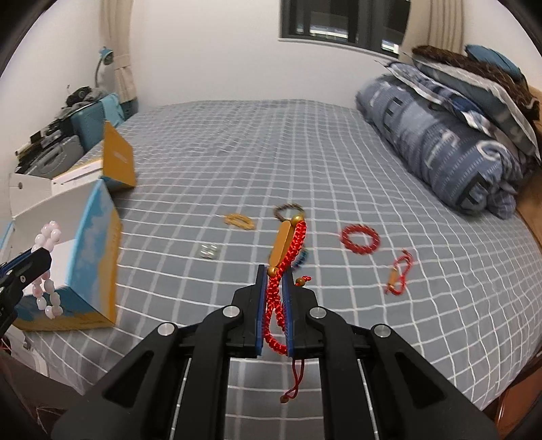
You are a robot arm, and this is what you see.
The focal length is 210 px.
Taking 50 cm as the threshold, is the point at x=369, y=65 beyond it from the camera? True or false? true
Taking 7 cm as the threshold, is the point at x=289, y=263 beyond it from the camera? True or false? true
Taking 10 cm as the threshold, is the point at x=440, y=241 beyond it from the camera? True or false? true
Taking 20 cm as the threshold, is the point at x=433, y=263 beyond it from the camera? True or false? true
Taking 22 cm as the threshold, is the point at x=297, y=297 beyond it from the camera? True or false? false
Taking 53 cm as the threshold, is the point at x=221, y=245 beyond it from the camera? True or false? false
